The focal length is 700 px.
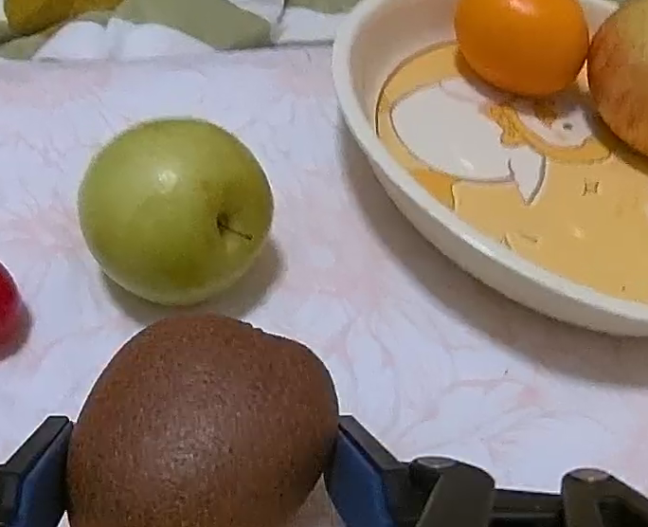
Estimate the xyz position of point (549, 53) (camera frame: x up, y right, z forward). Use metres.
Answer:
(0.084, 0.094, 0.270)

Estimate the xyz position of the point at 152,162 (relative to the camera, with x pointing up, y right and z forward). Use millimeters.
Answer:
(27, -45, 184)

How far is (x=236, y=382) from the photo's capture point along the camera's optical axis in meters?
0.123

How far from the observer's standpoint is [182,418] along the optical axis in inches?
4.57

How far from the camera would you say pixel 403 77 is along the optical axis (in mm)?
288

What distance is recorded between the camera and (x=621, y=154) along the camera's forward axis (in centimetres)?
28.1

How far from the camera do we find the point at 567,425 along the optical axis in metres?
0.201

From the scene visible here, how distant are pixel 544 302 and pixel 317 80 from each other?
5.65 inches

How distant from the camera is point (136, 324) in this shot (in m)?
0.203

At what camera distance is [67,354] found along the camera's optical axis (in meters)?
0.194

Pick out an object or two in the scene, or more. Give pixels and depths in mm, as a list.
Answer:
- kiwi [201, 448]: 114 mm
- bowl [566, 297]: 188 mm

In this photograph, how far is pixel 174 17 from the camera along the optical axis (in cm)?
56.1

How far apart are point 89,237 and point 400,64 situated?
0.530 feet

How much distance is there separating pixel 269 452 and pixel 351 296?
10.7 centimetres

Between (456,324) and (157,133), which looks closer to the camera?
(157,133)

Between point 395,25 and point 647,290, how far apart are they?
0.484 feet

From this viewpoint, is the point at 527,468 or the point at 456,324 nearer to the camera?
the point at 527,468

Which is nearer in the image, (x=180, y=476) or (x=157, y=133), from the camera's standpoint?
(x=180, y=476)
